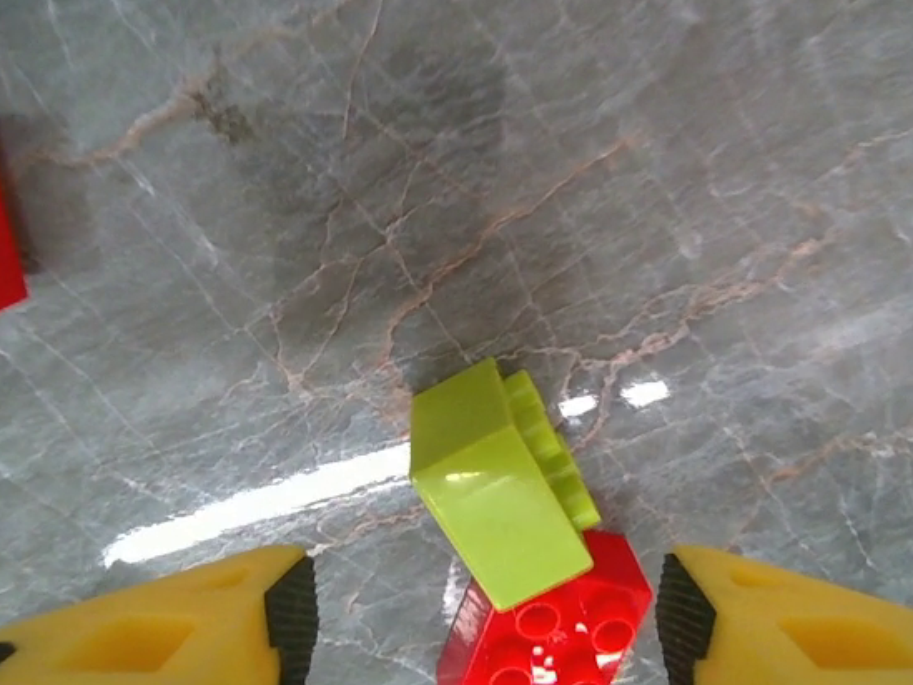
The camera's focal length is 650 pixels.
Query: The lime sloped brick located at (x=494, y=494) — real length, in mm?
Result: Around 42 millimetres, longest side.
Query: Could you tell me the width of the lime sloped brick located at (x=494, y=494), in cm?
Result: Around 2.5 centimetres, I'd say.
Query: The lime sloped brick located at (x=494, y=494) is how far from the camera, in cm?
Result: It's 10.5 centimetres away.
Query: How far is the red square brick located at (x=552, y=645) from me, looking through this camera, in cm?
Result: It's roughly 13.1 centimetres from the lens.
